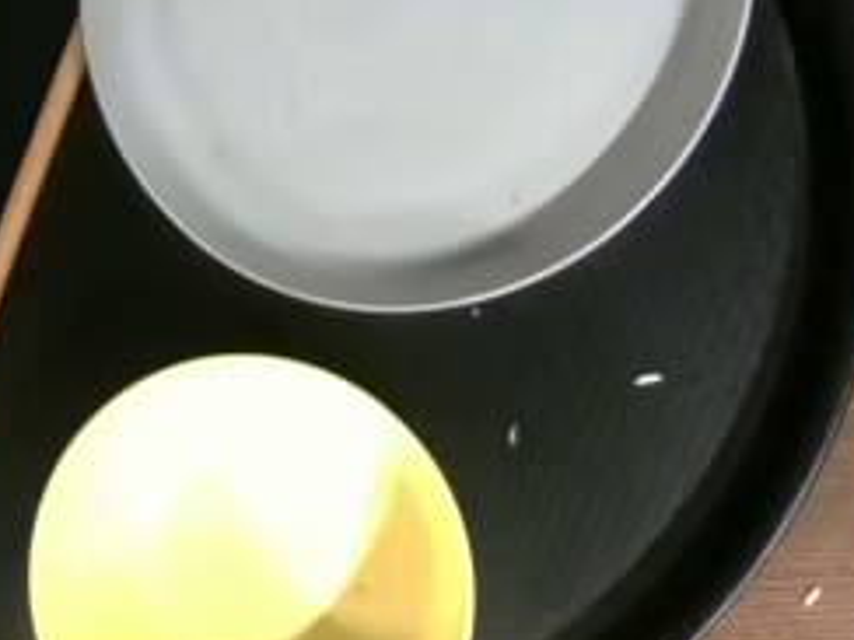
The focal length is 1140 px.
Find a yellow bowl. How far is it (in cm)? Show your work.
Position in the image: (250, 571)
Edge pixels: (33, 589), (470, 589)
Span in pixels = 470 - 33 = 437 px
Physical span ≈ 11.7 cm
Distance = focal length × physical span / span in pixels = 1140 × 11.7 / 437 = 30.5 cm
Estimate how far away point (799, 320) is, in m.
0.301
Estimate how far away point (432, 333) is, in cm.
32.7
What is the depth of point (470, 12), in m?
0.321
